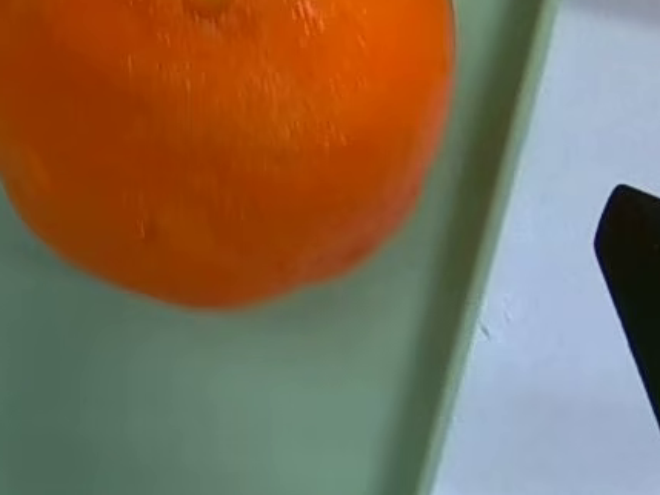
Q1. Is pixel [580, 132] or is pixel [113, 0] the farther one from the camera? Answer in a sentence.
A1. Pixel [580, 132] is further.

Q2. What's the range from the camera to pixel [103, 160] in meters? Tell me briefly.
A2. About 0.129 metres from the camera.

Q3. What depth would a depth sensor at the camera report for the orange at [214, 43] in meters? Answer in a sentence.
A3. Its depth is about 0.126 metres.

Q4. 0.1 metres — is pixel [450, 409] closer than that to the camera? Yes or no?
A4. No.

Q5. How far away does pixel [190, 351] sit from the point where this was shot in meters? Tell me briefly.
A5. Looks like 0.200 metres.

